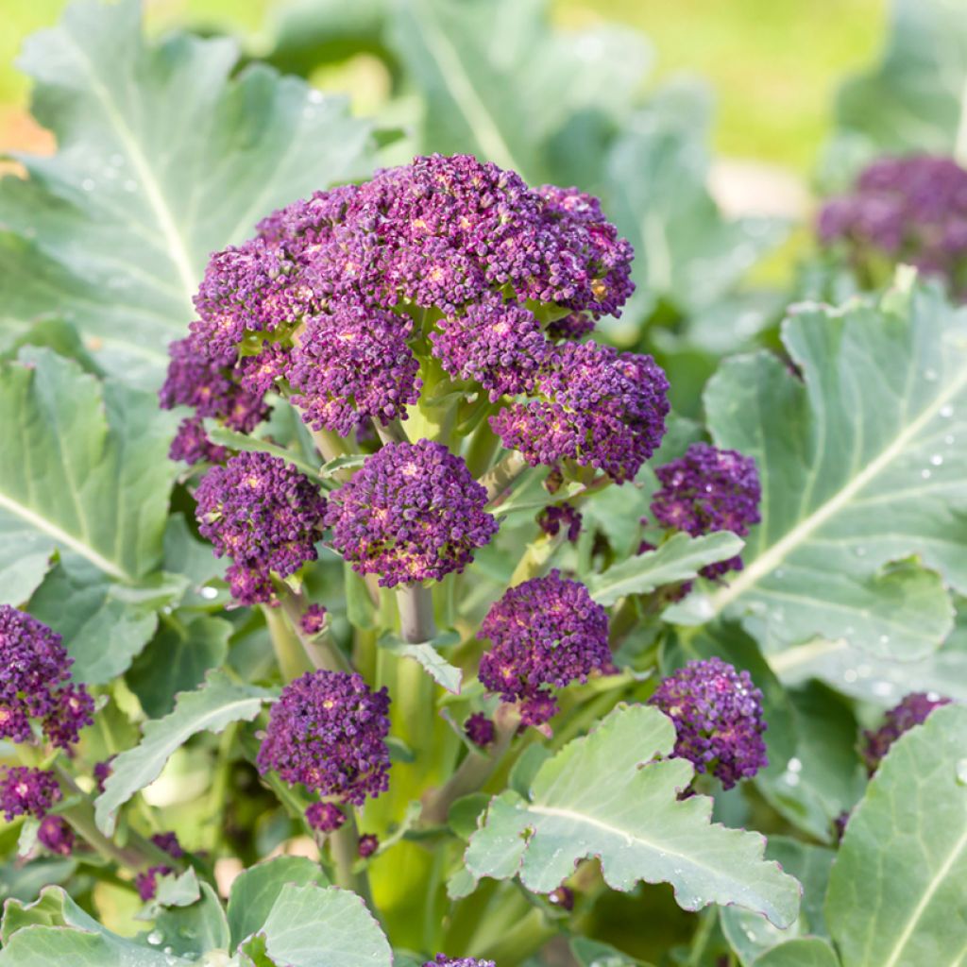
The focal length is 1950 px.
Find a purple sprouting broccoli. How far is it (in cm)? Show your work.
Pixel: (398, 294)
Edge pixels: (174, 352), (622, 240)
Apparent size = √((622 - 174)² + (352 - 240)²) = 462 px
True size ≈ 11.0 cm
Depth = focal length × true size / apparent size = 1950 × 11.0 / 462 = 46.4 cm
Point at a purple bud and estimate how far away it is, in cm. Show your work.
Pixel: (409, 514)
Edge pixels: (330, 525), (484, 504)
Apparent size = √((484 - 330)² + (525 - 504)²) = 155 px
True size ≈ 3.6 cm
Depth = focal length × true size / apparent size = 1950 × 3.6 / 155 = 45.3 cm
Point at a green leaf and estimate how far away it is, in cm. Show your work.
Pixel: (628, 823)
Edge pixels: (494, 798), (793, 879)
Apparent size = √((793 - 494)² + (879 - 798)²) = 310 px
True size ≈ 7.4 cm
Depth = focal length × true size / apparent size = 1950 × 7.4 / 310 = 46.5 cm
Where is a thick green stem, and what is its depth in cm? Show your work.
Pixel: (473, 769)
Edge pixels: (427, 822), (519, 714)
Apparent size = √((519 - 427)² + (822 - 714)²) = 142 px
True size ≈ 3.9 cm
Depth = focal length × true size / apparent size = 1950 × 3.9 / 142 = 53.6 cm
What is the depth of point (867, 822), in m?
0.519
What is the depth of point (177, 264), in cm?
65.1
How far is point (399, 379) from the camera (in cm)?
44.9
